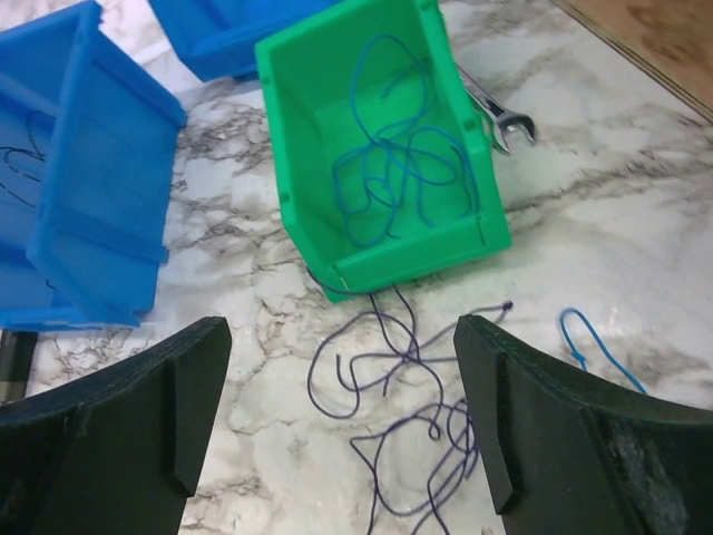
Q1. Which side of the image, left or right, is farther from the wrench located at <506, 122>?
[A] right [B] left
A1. [B] left

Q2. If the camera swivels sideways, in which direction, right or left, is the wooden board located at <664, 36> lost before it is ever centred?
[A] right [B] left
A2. [B] left

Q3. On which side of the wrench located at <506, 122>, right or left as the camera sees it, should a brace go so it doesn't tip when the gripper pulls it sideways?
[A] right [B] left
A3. [B] left

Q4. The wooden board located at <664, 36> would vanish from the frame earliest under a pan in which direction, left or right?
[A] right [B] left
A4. [B] left

